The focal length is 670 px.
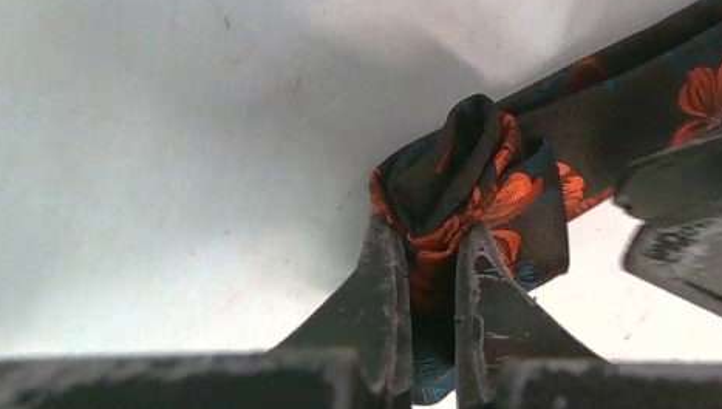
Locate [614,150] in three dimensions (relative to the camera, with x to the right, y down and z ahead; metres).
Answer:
(0.072, -0.015, 0.181)

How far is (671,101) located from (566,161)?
4.2 centimetres

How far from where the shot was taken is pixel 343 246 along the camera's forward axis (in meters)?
0.164

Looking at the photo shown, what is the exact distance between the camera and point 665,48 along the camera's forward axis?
0.190 metres

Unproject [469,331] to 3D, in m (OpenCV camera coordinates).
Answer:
(0.014, 0.016, 0.086)

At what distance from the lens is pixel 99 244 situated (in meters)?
0.138

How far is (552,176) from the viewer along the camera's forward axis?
154 millimetres

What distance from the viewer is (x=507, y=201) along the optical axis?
145 millimetres

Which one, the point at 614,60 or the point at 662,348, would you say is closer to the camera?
the point at 614,60

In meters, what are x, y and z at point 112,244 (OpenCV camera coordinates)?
(-0.048, 0.007, 0.139)

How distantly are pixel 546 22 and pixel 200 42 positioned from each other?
0.301 feet

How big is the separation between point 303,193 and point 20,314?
5.9 centimetres

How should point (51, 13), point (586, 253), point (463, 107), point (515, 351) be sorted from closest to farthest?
point (515, 351) < point (51, 13) < point (463, 107) < point (586, 253)

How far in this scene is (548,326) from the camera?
0.277 ft

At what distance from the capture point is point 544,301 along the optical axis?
0.675 feet

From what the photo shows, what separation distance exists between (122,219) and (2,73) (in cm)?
3.4

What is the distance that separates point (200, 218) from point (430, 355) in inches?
2.23

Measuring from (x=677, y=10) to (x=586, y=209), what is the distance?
72 millimetres

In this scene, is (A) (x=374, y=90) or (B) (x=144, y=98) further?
(A) (x=374, y=90)

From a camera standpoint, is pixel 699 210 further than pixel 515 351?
Yes

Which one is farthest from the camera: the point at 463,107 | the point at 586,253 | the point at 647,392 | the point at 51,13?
the point at 586,253

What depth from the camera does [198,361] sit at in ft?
0.121

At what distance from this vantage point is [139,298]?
0.476 ft
